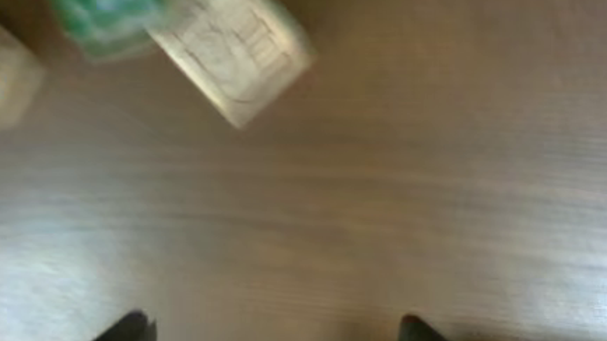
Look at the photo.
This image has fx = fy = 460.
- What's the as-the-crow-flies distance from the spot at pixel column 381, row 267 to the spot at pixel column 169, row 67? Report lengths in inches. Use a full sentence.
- As the crow flies, the spot at pixel column 381, row 267 to the spot at pixel column 169, row 67 is 4.2 in.
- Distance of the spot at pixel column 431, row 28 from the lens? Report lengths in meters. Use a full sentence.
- The spot at pixel column 431, row 28 sits 0.146 m from the camera.
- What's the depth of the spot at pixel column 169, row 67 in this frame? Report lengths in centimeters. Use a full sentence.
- Along the camera's viewing axis, the spot at pixel column 169, row 67 is 15.9 cm out.
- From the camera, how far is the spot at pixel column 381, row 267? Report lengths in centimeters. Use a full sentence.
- The camera sees the spot at pixel column 381, row 267 at a depth of 17.1 cm.
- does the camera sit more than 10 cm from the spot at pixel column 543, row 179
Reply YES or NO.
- YES
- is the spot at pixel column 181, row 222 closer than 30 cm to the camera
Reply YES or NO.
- YES
